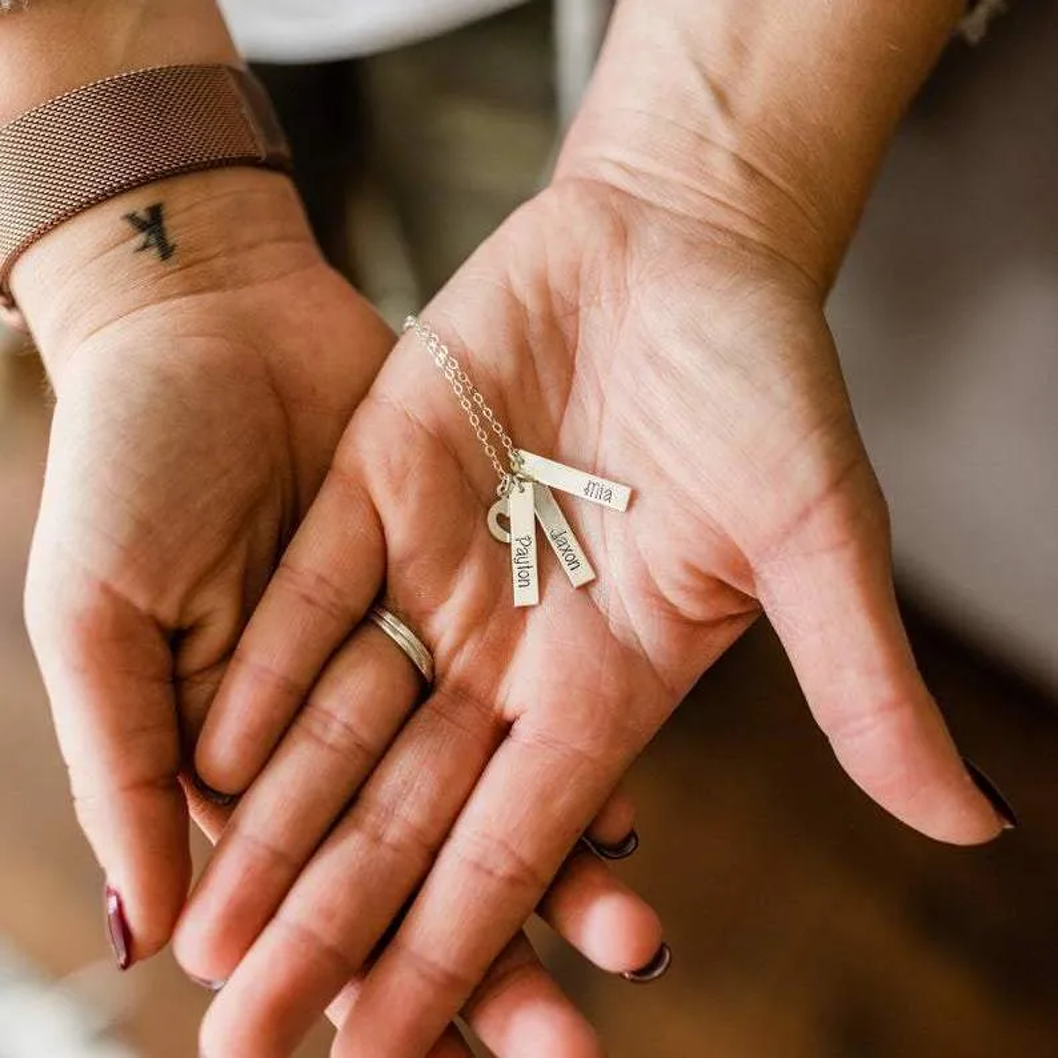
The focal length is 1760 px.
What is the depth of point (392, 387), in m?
0.36
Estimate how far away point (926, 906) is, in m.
0.44
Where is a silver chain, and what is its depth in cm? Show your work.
Location: (471, 405)
Edge pixels: (416, 316), (517, 480)
Size in the image = sqrt((517 - 416)^2 + (480 - 316)^2) = 193 px
Actual size ≈ 3.9 cm
Distance from the camera = focal length * actual size / size in the image = 1760 * 3.9 / 193 = 35.6 cm
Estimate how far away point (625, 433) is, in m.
0.35
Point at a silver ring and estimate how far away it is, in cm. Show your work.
Location: (404, 641)
Edge pixels: (373, 606), (432, 685)
Size in the image = sqrt((432 - 373)^2 + (685 - 606)^2) = 99 px
Actual size ≈ 1.9 cm
Distance from the camera = focal length * actual size / size in the image = 1760 * 1.9 / 99 = 33.8 cm
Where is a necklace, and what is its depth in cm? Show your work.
Location: (524, 484)
Edge pixels: (415, 316), (582, 585)
Size in the image = sqrt((582 - 415)^2 + (585 - 316)^2) = 317 px
Actual size ≈ 6.4 cm
Distance from the camera = focal length * actual size / size in the image = 1760 * 6.4 / 317 = 35.5 cm
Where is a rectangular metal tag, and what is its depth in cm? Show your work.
Location: (524, 545)
Edge pixels: (523, 481), (527, 605)
Size in the image = sqrt((527 - 523)^2 + (605 - 481)^2) = 124 px
Actual size ≈ 2.4 cm
Distance from the camera = focal length * actual size / size in the image = 1760 * 2.4 / 124 = 34.1 cm
